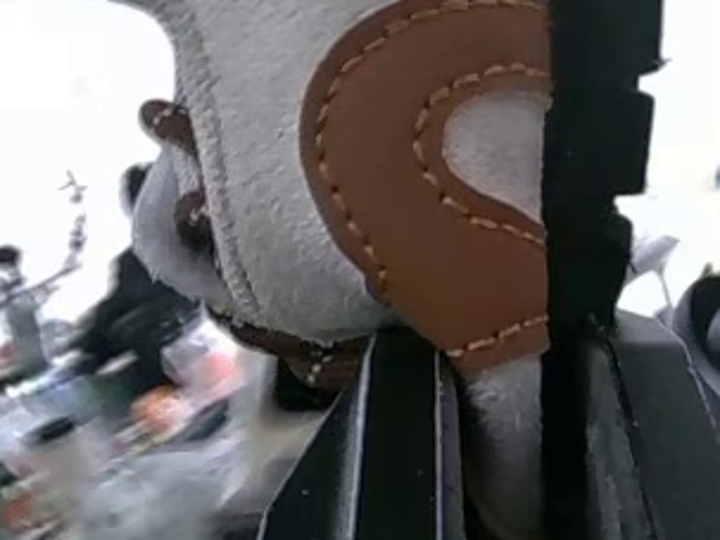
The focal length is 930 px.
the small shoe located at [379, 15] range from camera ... 83 millimeters
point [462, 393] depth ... 79 millimeters
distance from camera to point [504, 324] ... 78 millimeters
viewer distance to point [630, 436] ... 68 millimeters
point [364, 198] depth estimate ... 80 millimeters
